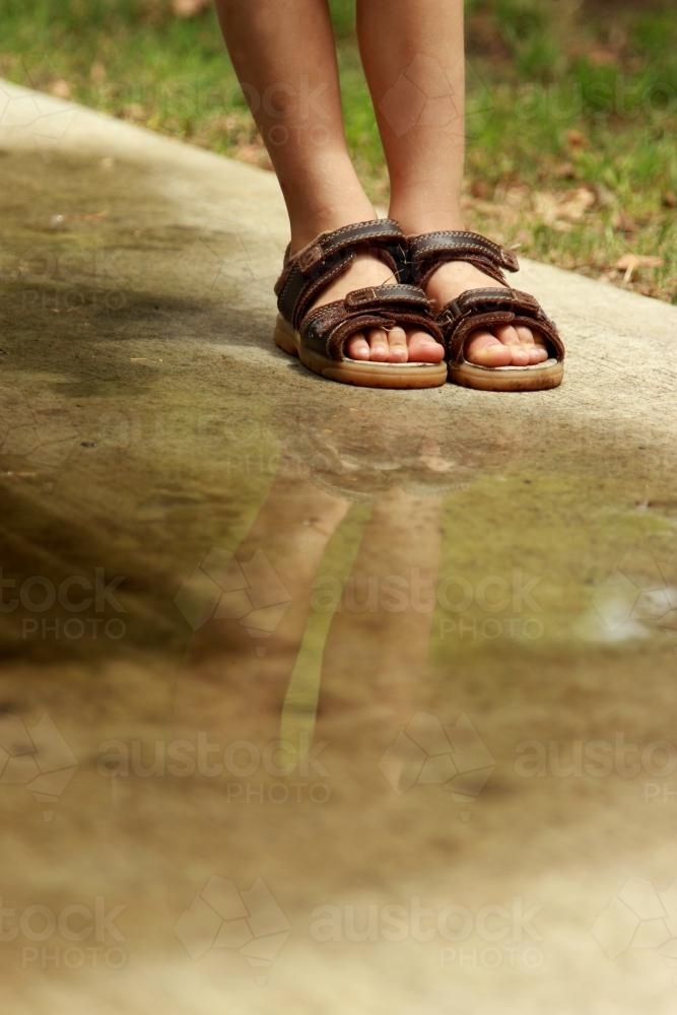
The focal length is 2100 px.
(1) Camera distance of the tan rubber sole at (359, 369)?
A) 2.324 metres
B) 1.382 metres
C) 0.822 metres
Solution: B
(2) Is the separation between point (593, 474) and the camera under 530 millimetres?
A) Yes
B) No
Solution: B
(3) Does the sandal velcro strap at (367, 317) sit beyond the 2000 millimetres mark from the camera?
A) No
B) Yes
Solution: A
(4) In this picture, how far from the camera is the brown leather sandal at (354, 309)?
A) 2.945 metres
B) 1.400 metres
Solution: B
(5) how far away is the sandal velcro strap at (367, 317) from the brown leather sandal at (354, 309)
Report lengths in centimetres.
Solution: 1.2 centimetres
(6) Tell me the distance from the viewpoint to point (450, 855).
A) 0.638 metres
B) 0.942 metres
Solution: B
